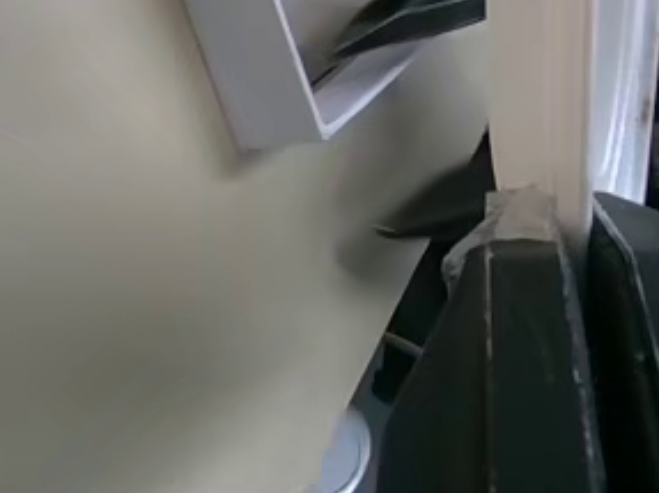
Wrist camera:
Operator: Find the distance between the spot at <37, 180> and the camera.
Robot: 13.7 centimetres
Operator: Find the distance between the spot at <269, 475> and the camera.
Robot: 17.8 centimetres
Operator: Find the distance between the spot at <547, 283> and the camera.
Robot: 7.0 centimetres
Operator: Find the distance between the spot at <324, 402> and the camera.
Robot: 19.4 centimetres
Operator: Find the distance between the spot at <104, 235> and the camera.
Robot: 14.7 centimetres
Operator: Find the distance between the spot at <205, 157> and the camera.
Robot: 16.7 centimetres
